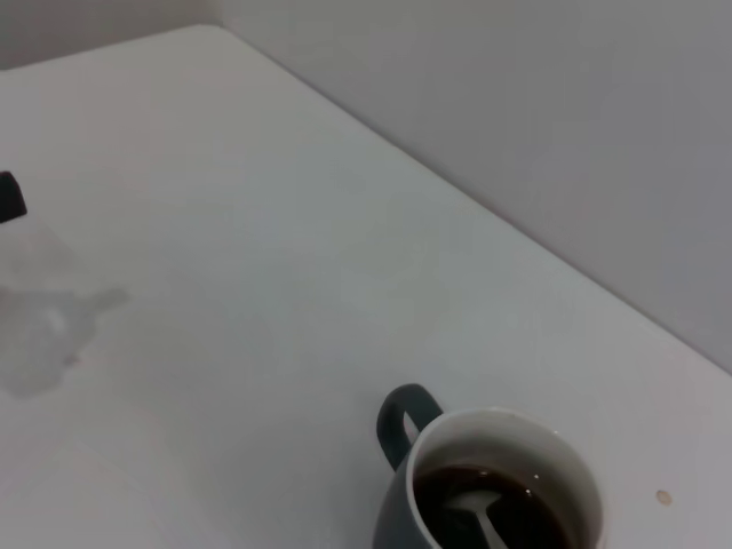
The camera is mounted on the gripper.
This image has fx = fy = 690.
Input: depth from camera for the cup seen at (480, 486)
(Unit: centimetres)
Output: 30.9 cm.
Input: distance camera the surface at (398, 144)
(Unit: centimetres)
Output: 59.3 cm.
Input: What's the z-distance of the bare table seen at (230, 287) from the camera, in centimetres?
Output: 45.1 cm.
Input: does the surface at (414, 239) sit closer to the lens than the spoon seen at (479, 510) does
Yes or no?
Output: No.
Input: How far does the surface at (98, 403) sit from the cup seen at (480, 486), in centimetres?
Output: 21.0 cm.
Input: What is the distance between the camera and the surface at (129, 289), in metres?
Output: 0.440 m.
